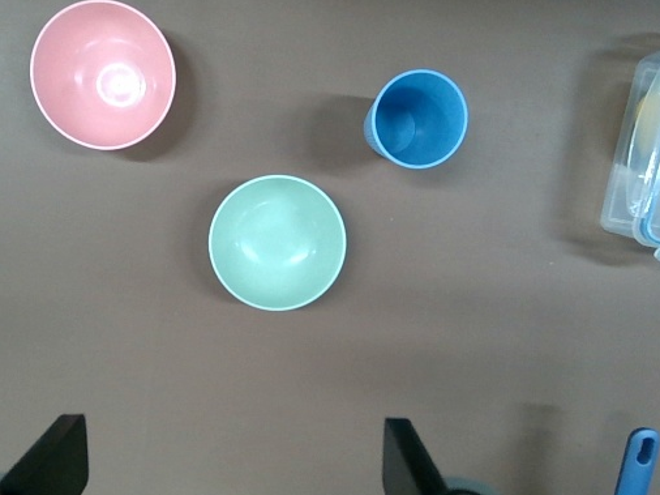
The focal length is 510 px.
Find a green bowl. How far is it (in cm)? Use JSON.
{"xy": [277, 233], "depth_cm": 54.5}
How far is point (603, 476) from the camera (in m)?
0.602
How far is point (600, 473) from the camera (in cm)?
60.2
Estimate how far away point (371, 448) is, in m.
0.591
